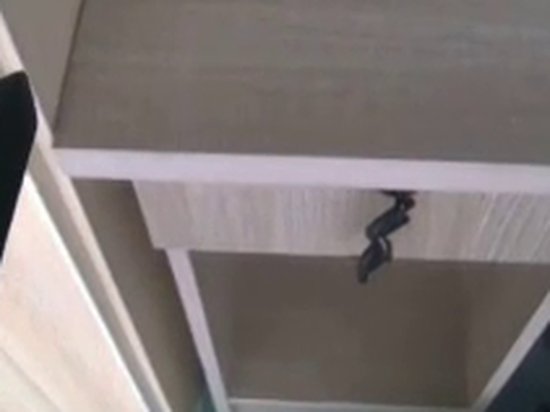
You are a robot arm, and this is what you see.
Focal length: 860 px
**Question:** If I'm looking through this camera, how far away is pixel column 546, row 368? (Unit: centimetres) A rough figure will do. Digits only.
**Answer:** 107

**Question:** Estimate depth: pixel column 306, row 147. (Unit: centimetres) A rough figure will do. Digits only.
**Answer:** 41

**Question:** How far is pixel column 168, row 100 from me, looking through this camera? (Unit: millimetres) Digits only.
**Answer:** 421

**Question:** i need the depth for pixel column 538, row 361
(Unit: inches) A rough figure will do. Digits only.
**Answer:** 42

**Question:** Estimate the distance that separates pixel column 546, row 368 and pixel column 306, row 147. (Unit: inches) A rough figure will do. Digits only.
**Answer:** 30

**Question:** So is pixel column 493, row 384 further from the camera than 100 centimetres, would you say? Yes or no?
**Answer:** no

